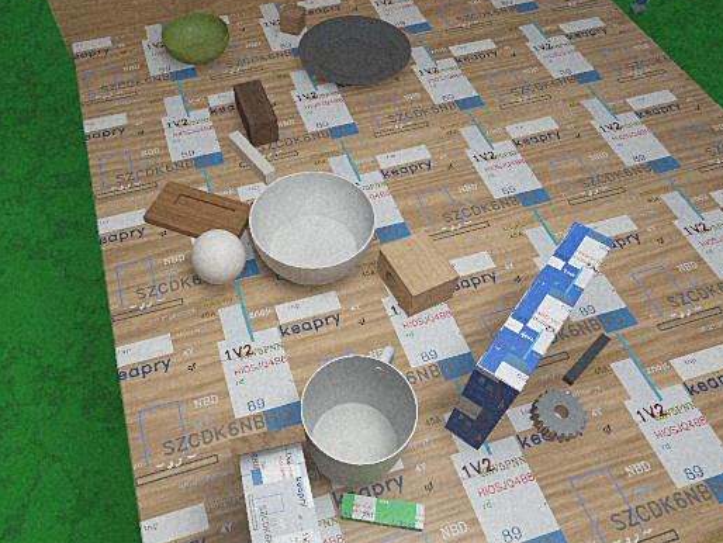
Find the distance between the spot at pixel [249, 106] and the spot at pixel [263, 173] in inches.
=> 4
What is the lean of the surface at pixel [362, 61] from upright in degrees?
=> 90
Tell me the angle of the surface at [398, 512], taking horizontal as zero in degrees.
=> 0
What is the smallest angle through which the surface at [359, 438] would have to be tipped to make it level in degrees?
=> 0
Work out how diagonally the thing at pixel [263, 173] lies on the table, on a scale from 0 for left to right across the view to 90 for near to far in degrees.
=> 52
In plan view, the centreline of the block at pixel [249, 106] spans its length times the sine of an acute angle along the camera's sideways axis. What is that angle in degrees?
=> 26
